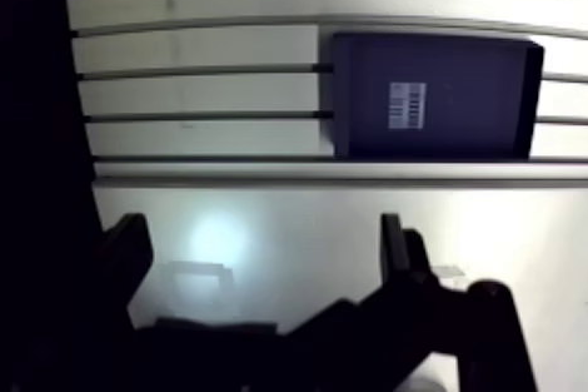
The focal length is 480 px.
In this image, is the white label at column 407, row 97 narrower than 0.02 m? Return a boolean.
False
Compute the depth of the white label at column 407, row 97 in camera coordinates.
48.4 cm.
